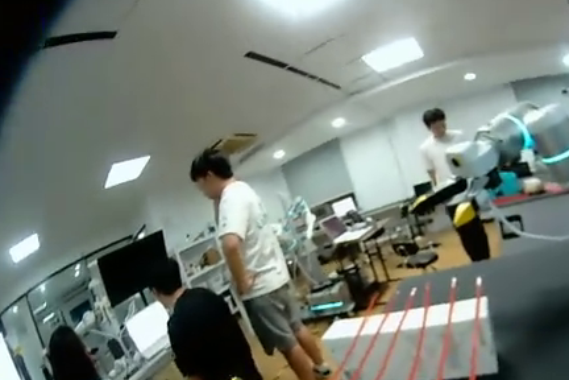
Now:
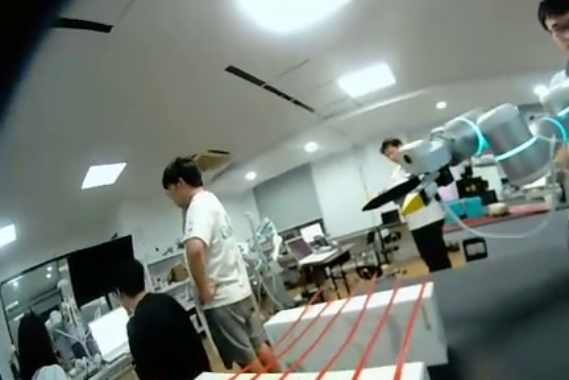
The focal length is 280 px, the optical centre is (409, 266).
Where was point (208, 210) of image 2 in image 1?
[242, 203]
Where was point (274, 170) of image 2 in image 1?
[302, 148]
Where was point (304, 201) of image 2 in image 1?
[335, 175]
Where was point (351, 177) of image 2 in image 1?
[381, 149]
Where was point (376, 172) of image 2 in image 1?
[406, 142]
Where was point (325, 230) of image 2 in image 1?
[358, 203]
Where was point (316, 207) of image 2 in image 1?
[347, 181]
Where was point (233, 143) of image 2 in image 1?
[259, 125]
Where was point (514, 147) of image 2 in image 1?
[562, 151]
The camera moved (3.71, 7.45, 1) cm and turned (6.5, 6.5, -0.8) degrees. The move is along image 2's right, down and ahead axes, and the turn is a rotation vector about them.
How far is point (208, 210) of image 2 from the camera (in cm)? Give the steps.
Match in image 1: (242, 203)
Lens distortion: too large to triangulate
Depth ≈ 111.5 cm
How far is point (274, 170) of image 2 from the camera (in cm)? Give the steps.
Match in image 1: (302, 148)
Lens distortion: too large to triangulate
Depth ≈ 498.4 cm
